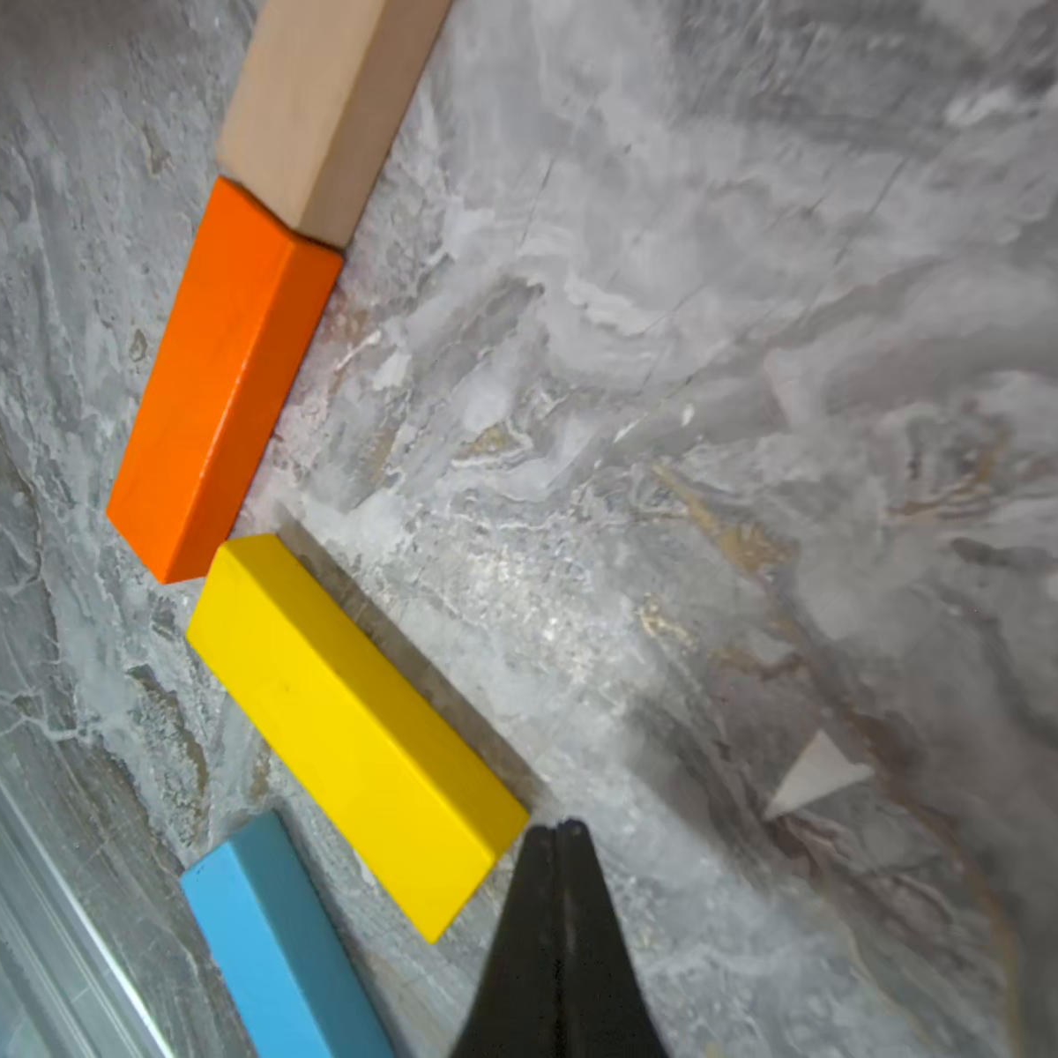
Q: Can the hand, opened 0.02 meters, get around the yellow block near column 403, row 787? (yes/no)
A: No
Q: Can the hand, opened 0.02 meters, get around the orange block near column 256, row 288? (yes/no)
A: No
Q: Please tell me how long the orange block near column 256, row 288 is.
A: Around 0.087 meters
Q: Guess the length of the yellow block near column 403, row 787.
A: Around 0.089 meters
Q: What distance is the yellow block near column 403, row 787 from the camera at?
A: Around 0.119 meters
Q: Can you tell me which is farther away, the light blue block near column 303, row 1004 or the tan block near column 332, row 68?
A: The light blue block
